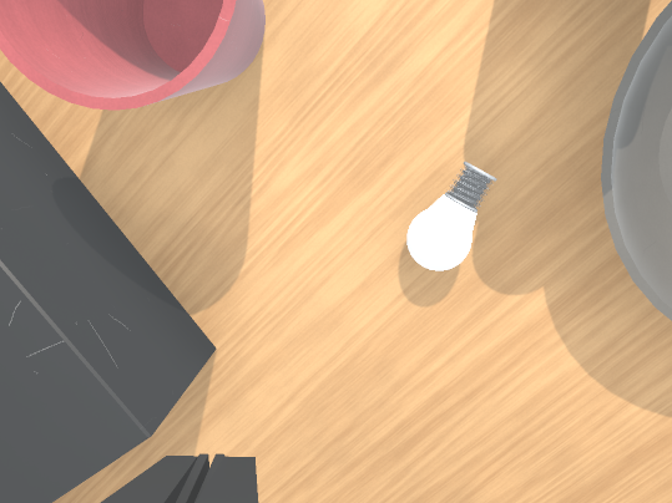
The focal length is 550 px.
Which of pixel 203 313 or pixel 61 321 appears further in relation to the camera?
pixel 203 313

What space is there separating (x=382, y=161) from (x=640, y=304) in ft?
0.382

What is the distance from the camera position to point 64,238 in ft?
0.630

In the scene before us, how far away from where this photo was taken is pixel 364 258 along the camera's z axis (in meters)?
0.221

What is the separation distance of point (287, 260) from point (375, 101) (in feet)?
0.236

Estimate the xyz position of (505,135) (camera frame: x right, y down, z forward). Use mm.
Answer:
(64, -44, 205)

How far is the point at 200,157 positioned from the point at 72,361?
9.2 cm

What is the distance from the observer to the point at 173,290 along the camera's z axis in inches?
9.13

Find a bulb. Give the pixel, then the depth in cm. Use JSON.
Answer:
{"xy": [448, 223], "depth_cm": 19.4}

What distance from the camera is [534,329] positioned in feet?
0.728

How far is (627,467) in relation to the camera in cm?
23.2

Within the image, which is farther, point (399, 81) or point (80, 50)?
point (399, 81)

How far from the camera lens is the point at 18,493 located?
0.179m

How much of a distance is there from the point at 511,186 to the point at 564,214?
23 millimetres

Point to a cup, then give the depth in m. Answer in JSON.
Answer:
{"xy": [121, 24], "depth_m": 0.190}

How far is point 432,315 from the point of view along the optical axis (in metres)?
0.224

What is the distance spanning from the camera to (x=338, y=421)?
24.0 centimetres

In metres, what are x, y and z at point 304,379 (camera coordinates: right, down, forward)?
(-0.013, 0.055, 0.236)
